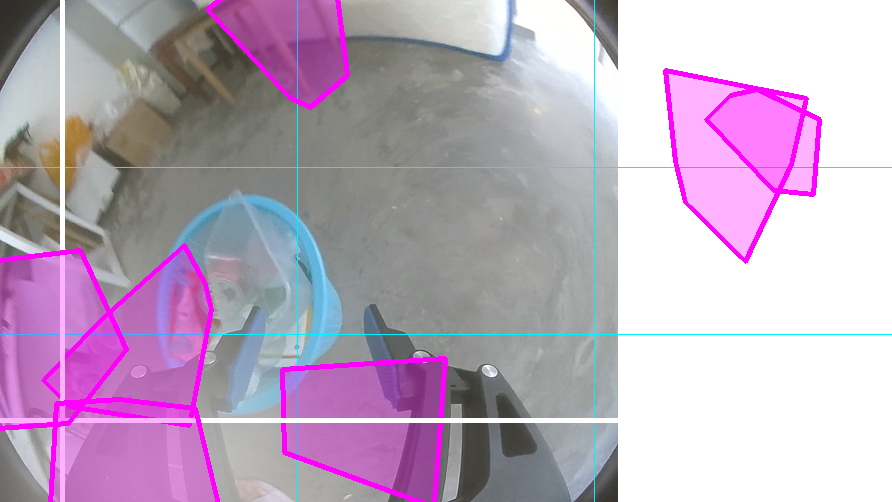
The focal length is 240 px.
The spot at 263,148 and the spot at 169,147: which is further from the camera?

The spot at 169,147.

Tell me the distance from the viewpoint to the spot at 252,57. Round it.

Around 37 inches.

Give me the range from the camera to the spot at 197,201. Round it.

Around 27 inches.

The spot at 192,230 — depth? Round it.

Around 13 inches.

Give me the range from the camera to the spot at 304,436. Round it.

Around 15 inches.

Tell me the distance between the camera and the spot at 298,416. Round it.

Around 15 inches.

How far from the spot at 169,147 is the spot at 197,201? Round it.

Around 21 inches.

